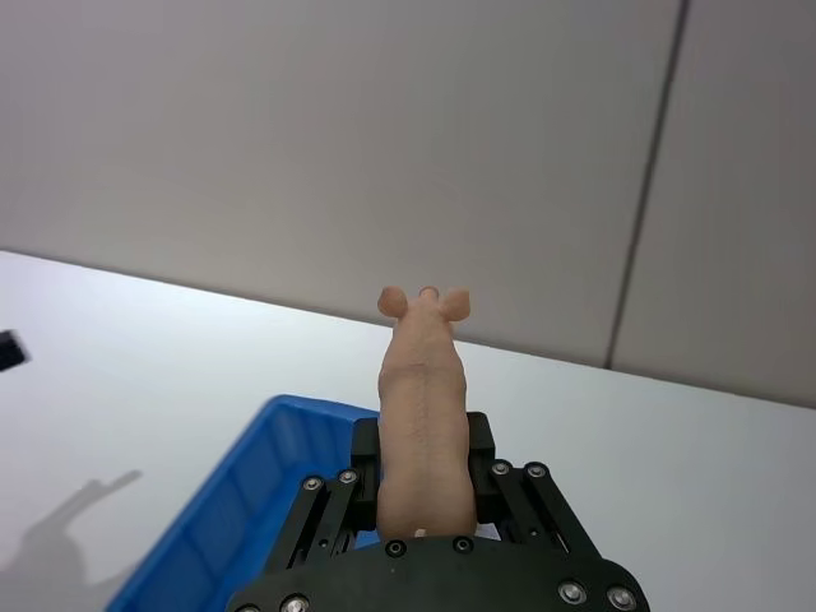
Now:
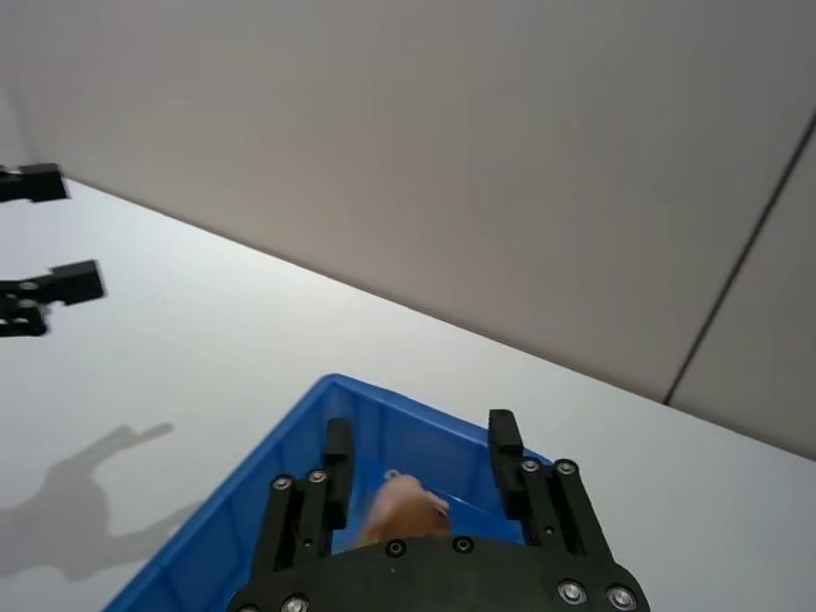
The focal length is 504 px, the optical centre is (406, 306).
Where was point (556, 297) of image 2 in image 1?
[488, 287]
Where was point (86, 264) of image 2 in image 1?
[4, 334]
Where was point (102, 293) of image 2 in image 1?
[24, 359]
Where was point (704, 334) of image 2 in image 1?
[624, 298]
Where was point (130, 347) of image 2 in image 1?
[92, 404]
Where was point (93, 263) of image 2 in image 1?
[9, 332]
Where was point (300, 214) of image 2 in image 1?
[241, 249]
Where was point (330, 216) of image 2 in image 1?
[269, 246]
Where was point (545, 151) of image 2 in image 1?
[446, 153]
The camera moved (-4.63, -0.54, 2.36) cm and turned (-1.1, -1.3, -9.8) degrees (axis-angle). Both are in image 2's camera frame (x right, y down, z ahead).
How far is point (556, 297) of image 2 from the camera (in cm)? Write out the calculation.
Match in image 1: (488, 287)
Lens distortion: small
Without the rotation = (488, 287) rotated by (1.1, 1.3, 9.8) degrees = (503, 293)
Parallax in x = 503 − 556 = -53 px
Pixels from centre = 503 − 406 = 97 px
Depth = (focal length × move right − pixels from centre × move ahead) ÷ parallax = (504 × (-4.63) − 97 × 2.36) ÷ (-53) = (-2333.52 − 228.92) ÷ (-53) = -2562.44 ÷ (-53) = 48.3 cm
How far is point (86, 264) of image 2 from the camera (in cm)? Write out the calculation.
Match in image 1: (4, 334)
Lens distortion: small
Without the rotation = (4, 334) rotated by (1.1, 1.3, 9.8) degrees = (24, 257)
Parallax in x = 24 − 86 = -62 px
Pixels from centre = 24 − 406 = -382 px
Depth = (focal length × move right − pixels from centre × move ahead) ÷ parallax = (504 × (-4.63) − (-382) × 2.36) ÷ (-62) = (-2333.52 − (-901.52)) ÷ (-62) = -1432 ÷ (-62) = 23.1 cm
